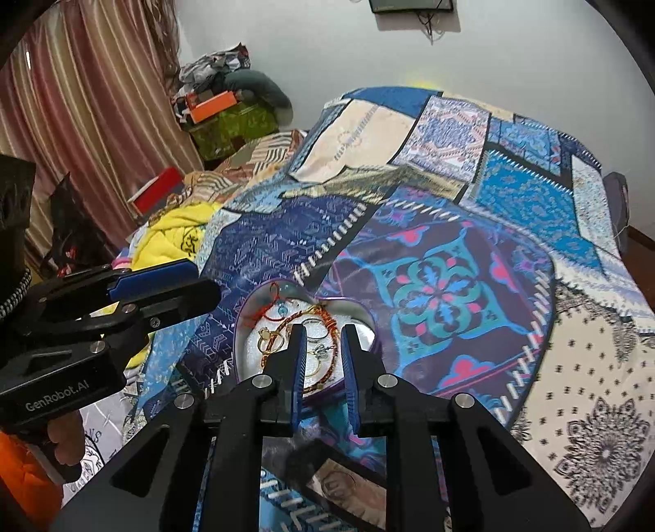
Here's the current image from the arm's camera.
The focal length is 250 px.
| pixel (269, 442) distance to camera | 14 cm |
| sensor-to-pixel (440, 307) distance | 18 cm |
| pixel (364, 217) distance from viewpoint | 26 cm |
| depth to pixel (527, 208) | 31 cm |
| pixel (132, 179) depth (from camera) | 131 cm |
